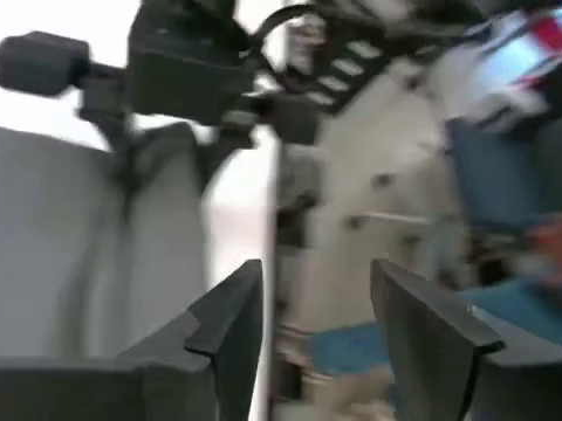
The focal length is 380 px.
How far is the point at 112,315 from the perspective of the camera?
230 mm

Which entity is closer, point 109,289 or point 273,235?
point 109,289

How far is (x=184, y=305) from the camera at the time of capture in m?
0.254

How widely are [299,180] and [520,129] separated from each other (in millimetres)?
1778

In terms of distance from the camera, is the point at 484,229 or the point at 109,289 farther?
the point at 484,229

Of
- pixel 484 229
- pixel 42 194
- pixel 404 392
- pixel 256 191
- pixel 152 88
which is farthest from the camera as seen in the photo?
pixel 484 229

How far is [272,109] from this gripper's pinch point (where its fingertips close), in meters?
0.155

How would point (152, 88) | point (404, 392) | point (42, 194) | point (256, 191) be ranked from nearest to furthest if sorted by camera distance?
point (404, 392)
point (152, 88)
point (42, 194)
point (256, 191)

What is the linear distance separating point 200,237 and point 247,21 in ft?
1.057

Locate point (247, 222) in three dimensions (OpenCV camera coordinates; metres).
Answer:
(-0.028, 0.010, 0.315)

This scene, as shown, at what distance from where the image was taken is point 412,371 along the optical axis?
79mm

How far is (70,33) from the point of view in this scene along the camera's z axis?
325 millimetres

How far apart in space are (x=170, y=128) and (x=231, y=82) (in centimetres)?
9.8

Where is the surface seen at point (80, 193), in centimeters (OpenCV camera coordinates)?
(-13.7, -1.2, 25.8)

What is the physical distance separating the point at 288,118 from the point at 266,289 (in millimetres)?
133

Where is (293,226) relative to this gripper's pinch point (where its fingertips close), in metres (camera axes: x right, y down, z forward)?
(0.001, -0.007, 0.213)

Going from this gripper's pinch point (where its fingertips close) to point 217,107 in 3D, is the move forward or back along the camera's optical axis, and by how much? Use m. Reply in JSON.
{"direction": "forward", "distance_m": 0.083}

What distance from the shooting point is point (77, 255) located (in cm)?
23.6

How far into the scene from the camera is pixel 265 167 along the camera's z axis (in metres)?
0.357

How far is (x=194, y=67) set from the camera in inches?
6.86

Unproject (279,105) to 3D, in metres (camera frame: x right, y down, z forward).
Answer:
(-0.001, -0.066, 0.238)

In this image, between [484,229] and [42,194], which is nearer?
[42,194]

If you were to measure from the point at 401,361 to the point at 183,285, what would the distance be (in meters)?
0.199

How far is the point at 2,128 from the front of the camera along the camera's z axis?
0.831 feet

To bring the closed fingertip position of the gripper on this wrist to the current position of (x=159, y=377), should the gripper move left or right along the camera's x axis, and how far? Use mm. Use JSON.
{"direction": "left", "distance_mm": 22}

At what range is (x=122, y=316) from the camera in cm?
23.3

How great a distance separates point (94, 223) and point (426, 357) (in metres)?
0.237
